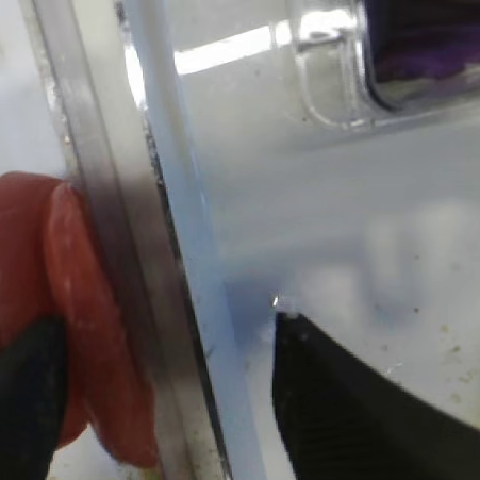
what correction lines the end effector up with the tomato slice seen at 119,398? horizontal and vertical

1.3 centimetres to the left / 1.7 centimetres down

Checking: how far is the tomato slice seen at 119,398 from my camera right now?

approx. 13.2 centimetres

